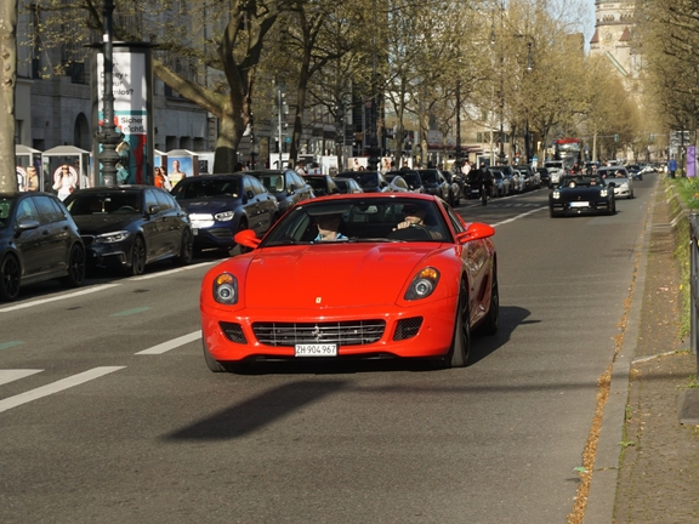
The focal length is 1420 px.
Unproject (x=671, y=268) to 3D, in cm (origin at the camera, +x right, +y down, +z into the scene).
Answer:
(444, 9, 1962)

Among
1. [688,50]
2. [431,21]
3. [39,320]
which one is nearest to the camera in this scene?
[39,320]

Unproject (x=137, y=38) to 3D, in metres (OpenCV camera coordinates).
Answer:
(-6.33, -6.69, 42.52)

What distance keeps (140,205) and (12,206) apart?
4.63m

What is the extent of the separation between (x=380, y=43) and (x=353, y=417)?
169ft

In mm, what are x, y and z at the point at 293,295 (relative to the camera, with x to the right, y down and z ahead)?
(-401, 237, 10109)

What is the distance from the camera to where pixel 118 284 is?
71.2 feet

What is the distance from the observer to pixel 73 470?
7.19 m

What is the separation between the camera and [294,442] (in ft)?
25.8

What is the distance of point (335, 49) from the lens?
59812mm

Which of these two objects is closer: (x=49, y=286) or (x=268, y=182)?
(x=49, y=286)

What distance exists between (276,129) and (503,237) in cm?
3320

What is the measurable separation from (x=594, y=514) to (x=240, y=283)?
16.4 ft

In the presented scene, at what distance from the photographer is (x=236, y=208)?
2878cm

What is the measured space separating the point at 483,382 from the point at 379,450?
256 cm

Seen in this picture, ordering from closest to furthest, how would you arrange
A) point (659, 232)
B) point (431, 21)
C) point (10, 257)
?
point (10, 257)
point (659, 232)
point (431, 21)

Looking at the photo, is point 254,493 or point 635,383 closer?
point 254,493

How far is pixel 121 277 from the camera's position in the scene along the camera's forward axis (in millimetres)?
23525

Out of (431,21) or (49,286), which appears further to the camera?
(431,21)

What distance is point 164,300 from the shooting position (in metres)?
18.2

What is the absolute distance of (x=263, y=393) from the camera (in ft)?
31.8

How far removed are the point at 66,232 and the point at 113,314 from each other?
16.8 ft

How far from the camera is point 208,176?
30.6m
